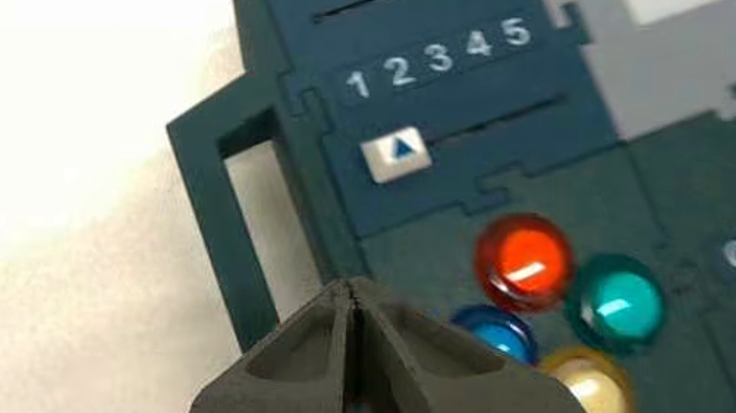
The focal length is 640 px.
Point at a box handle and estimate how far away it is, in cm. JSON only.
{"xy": [214, 208], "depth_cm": 20.9}
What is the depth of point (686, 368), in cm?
20.6
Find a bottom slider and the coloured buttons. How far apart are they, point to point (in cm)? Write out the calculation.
Bottom slider: at (395, 151), depth ≈ 20.0 cm
Coloured buttons: at (527, 259), depth ≈ 20.2 cm
Gap in the image plane ≈ 5.5 cm
Depth gap = 20.2 - 20.0 = 0.2 cm
Straight-line distance = sqrt(gap in the image plane^2 + depth gap^2) = sqrt(5.5^2 + 0.2^2) = 5.5 cm
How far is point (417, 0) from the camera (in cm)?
22.5
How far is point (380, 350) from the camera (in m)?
0.108
